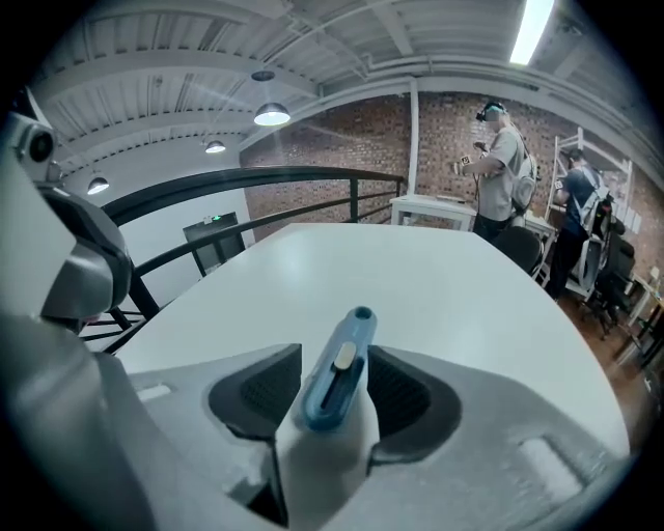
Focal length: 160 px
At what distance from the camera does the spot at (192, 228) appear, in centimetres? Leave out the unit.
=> 381.9
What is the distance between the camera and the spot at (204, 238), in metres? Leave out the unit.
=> 0.483
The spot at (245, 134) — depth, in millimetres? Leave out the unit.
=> 3692
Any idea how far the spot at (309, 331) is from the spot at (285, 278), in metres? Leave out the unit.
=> 0.106
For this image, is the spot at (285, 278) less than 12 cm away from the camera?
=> No.
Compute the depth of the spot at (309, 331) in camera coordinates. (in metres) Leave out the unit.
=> 0.149
